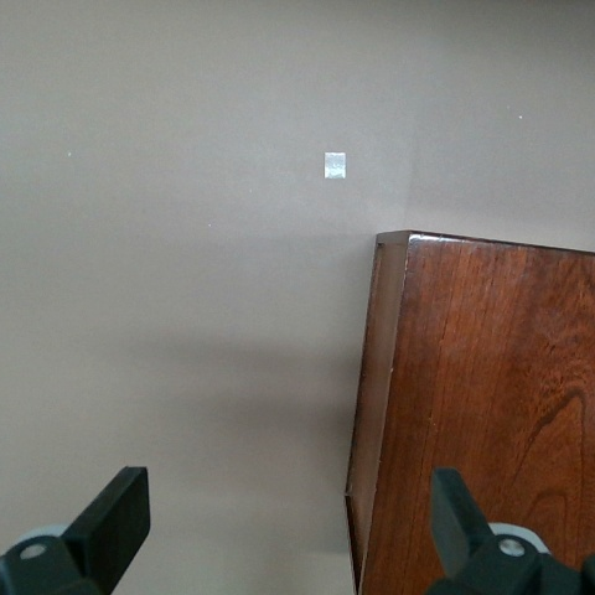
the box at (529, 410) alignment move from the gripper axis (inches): 7.2 right, then 1.9 down
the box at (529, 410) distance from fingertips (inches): 11.7
